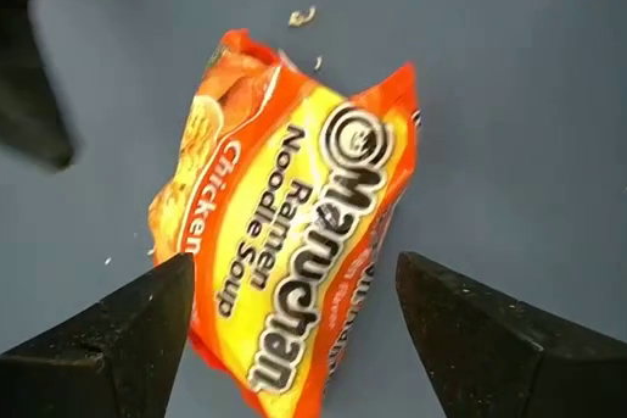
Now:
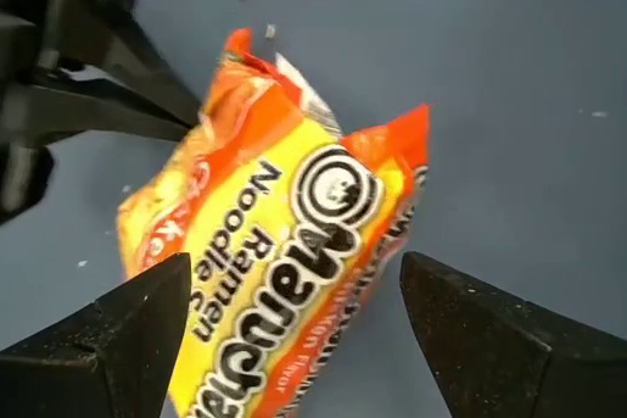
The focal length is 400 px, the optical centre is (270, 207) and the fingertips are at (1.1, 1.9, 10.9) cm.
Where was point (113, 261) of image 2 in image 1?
[139, 255]
